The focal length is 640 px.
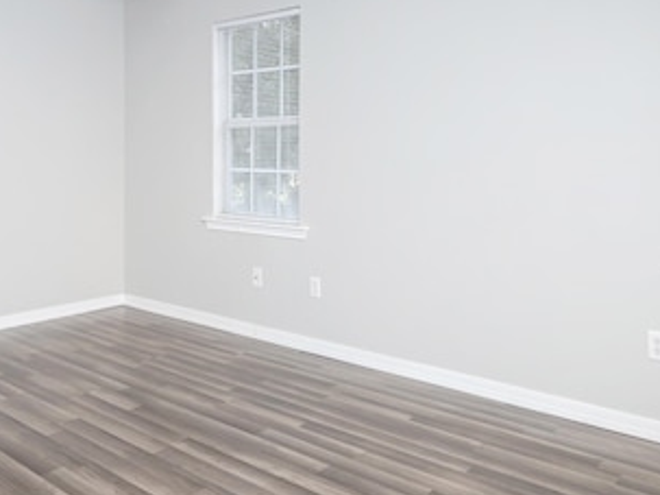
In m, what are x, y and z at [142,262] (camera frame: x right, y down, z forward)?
(-1.59, 0.11, 5.39)

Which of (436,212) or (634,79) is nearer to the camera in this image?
(634,79)

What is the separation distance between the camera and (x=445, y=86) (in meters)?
3.56

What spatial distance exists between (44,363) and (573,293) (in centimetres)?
307

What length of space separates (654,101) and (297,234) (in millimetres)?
2257

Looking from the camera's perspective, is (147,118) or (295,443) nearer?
(295,443)

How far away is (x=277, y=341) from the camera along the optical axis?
451 cm

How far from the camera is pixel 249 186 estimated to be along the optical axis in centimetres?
473

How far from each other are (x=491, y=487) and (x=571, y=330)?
0.99m

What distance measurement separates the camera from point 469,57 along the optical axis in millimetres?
3457

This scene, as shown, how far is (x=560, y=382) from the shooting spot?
3356 millimetres

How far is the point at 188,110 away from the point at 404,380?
2601 mm

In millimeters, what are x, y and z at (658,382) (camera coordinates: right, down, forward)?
(1465, 586, 3082)

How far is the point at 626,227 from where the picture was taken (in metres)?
3.09

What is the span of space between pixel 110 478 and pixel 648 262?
2.50 metres

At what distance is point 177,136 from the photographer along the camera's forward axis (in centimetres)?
500

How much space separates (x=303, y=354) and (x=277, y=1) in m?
2.38

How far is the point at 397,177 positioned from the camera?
382cm

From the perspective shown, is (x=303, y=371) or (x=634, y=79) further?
(x=303, y=371)

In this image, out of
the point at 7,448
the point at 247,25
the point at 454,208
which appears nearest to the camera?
the point at 7,448

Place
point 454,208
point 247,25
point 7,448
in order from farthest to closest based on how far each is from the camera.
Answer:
point 247,25 > point 454,208 > point 7,448

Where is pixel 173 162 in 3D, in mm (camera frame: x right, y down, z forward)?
(-1265, -691, 5054)

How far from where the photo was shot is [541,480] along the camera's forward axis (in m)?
2.72
